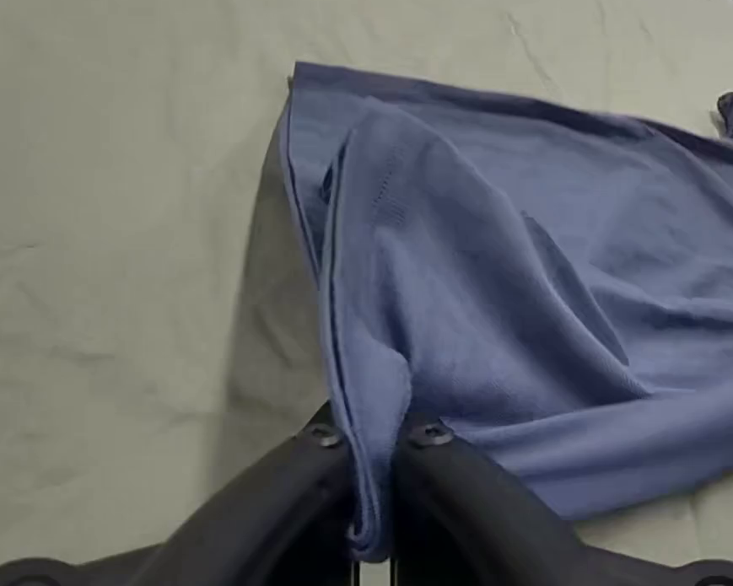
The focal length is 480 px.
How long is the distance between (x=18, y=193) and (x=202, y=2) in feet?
0.87

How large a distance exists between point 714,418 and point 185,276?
0.24 metres

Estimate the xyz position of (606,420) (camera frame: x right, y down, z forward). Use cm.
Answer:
(8.2, 4.8, 15.2)

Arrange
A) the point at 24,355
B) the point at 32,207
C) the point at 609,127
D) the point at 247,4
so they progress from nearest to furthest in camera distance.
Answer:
the point at 24,355
the point at 32,207
the point at 609,127
the point at 247,4

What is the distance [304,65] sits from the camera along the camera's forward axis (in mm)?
310

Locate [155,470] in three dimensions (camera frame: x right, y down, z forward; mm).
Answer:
(-85, 76, 180)

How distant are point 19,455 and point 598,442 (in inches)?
8.84

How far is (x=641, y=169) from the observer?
0.30m

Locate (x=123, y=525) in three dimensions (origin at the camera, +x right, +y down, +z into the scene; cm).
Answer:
(-9.5, 9.7, 16.4)

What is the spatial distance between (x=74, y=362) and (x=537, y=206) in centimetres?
25.8

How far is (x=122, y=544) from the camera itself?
0.16 meters

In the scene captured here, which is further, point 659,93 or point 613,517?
point 659,93

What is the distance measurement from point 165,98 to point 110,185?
8.7 centimetres

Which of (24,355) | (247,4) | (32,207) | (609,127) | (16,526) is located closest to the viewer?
(16,526)

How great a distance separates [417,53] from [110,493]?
0.39 metres

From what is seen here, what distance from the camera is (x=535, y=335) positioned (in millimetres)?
165

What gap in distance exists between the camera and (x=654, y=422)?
15.1 centimetres

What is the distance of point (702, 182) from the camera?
0.30m

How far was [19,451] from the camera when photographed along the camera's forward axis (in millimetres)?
166

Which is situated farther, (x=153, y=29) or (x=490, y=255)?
(x=153, y=29)

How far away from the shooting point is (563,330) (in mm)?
164

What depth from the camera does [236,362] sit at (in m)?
0.21

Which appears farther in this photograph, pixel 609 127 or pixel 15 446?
pixel 609 127
